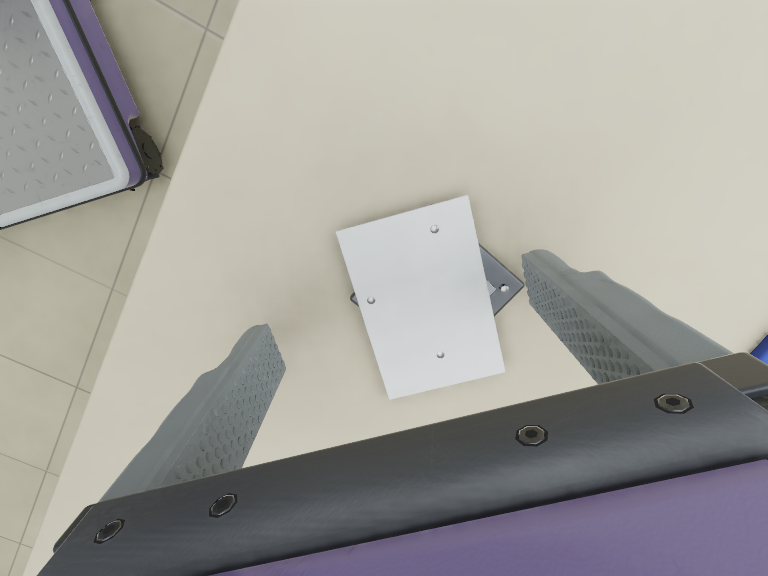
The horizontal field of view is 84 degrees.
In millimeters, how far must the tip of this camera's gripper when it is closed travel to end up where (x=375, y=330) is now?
24

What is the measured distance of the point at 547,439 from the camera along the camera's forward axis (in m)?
0.06

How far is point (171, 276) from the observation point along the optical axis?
20.4cm

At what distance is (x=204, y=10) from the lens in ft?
2.65

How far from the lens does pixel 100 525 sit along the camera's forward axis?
0.242ft

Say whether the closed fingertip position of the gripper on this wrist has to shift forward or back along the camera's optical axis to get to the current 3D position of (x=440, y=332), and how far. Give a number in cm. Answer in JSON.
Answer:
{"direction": "forward", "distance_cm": 2.0}

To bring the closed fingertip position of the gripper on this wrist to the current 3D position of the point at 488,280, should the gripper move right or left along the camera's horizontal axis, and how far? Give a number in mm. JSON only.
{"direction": "right", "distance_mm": 43}

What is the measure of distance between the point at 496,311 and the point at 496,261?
0.03 metres

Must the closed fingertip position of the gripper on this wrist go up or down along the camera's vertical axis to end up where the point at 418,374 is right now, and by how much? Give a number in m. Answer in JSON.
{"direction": "down", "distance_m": 0.032}

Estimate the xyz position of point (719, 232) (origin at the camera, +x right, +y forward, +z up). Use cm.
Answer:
(15.4, 19.6, 2.5)

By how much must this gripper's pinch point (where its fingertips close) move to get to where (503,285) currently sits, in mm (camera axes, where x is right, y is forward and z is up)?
(49, 13, 13)

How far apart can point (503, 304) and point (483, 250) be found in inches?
1.13

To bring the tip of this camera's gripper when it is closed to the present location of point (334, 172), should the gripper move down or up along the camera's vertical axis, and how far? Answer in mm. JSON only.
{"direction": "up", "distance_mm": 62}

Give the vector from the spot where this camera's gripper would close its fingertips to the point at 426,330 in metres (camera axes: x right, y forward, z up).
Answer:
(0.014, 0.020, -0.009)

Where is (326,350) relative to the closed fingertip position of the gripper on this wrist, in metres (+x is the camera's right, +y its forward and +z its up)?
(-0.035, 0.031, -0.020)

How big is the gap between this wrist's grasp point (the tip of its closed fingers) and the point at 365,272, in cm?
2.6

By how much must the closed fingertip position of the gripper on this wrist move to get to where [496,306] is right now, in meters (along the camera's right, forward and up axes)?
(0.048, 0.019, 0.003)

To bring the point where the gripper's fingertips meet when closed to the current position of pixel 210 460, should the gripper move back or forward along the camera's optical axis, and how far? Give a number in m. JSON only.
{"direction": "back", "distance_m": 0.066}

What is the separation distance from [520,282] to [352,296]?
7.9 cm

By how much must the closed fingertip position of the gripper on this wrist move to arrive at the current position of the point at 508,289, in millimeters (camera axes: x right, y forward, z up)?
(52, 12, 11)
